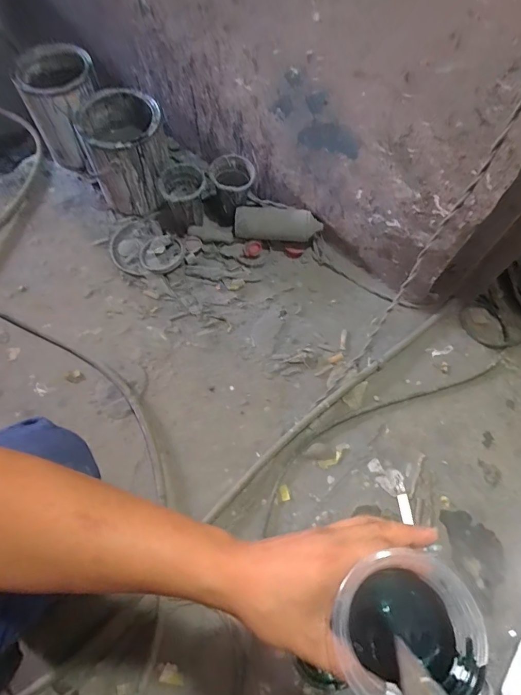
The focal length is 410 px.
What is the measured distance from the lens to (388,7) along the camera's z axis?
1.718ft

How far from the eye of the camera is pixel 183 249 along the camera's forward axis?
0.925 meters

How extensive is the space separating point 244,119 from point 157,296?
16.09 inches

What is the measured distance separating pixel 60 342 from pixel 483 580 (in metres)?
0.900

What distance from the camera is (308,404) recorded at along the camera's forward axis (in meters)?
0.810

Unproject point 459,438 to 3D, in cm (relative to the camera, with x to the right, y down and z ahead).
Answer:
(38.9, 17.9, 80.2)

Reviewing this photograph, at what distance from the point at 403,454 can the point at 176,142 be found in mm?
923

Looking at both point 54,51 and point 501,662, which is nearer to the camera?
point 501,662

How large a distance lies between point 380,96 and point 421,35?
0.337 feet

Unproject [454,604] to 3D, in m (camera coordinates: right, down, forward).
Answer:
(0.125, 0.166, 0.265)

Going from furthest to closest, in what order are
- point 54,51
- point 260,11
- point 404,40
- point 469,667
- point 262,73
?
point 54,51, point 262,73, point 260,11, point 404,40, point 469,667

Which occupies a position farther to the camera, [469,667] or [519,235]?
[519,235]

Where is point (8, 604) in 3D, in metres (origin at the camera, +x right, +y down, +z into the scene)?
(-0.218, 0.222, 0.355)

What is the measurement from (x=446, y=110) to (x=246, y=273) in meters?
0.489

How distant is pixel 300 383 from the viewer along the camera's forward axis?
2.729 feet

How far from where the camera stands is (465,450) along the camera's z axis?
0.791 metres

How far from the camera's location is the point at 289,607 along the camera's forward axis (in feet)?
0.887

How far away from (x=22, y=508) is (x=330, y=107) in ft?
2.336

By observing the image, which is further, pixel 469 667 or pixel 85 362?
pixel 85 362

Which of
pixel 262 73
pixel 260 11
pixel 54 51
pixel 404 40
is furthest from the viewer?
pixel 54 51

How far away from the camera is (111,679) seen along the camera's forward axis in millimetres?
633

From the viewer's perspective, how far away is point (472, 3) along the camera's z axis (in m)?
0.456

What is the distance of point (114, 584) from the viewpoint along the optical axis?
0.282 metres
